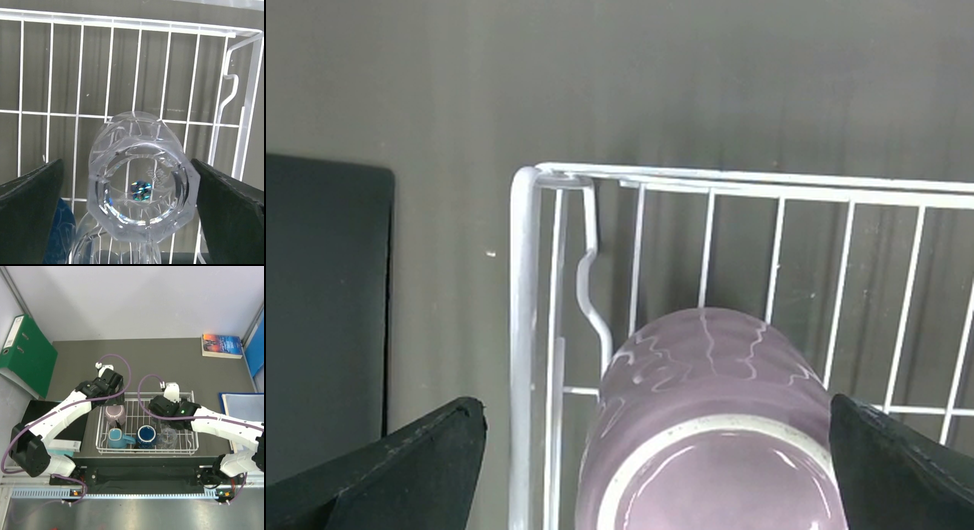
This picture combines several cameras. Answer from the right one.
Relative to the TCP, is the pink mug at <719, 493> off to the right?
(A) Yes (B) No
A
